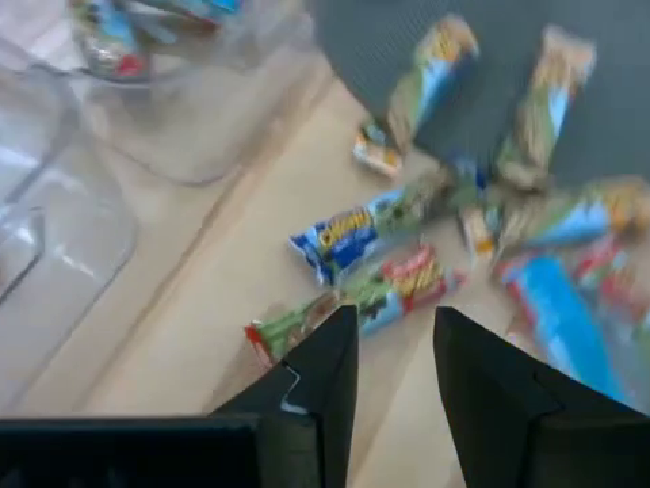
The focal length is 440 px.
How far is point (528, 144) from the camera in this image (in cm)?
28.2

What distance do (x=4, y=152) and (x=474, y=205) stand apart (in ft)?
0.970

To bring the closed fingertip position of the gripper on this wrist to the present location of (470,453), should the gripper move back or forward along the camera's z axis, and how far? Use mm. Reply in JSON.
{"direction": "back", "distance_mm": 28}

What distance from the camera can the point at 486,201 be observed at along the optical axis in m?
0.283

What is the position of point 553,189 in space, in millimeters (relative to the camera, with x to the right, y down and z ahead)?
(154, -37, 284)

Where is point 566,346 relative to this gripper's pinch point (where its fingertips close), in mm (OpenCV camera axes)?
(121, 39, 132)

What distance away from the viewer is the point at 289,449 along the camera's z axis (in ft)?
0.139

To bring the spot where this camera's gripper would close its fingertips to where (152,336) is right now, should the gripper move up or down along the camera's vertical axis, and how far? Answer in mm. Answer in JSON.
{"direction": "down", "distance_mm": 31}

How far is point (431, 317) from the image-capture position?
25.8 centimetres

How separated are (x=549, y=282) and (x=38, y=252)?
0.298 meters

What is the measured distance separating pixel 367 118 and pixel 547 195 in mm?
133

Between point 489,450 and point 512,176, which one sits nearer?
point 489,450

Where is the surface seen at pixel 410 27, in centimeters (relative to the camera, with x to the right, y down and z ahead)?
(6.7, -16.7, 33.4)

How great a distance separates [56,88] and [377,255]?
0.773ft

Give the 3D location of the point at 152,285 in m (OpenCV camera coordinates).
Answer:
(-0.098, 0.024, 0.257)

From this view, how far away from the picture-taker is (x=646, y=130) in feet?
1.025

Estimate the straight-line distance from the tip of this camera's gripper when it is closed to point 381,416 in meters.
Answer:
0.150

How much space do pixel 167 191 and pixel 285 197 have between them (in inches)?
2.83

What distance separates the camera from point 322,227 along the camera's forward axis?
25.9 centimetres

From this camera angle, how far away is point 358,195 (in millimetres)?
284

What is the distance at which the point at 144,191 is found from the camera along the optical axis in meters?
0.277

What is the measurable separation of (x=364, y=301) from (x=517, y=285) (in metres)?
0.096

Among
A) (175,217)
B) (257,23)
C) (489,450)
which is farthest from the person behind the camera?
(257,23)

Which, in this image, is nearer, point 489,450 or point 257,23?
point 489,450

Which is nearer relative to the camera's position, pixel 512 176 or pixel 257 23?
pixel 512 176

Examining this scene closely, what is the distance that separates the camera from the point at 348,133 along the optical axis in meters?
0.300

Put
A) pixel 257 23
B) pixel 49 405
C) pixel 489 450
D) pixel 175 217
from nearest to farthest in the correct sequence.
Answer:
pixel 489 450 < pixel 49 405 < pixel 175 217 < pixel 257 23
